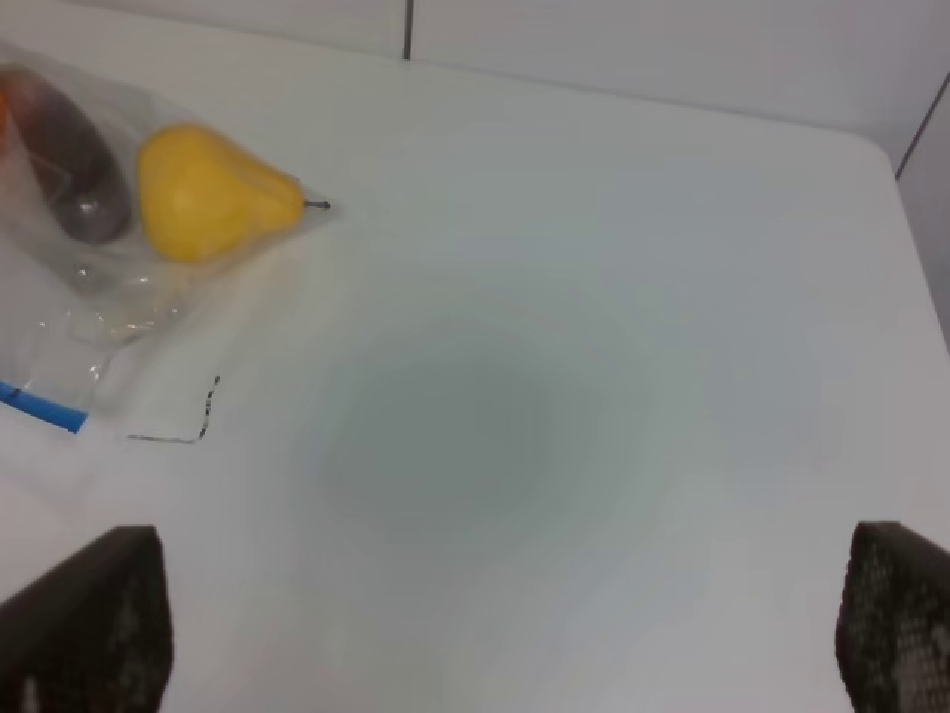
Input: Out of the blue strip and the pear at (213, 199), which is closer to the end effector?
Output: closer: the blue strip
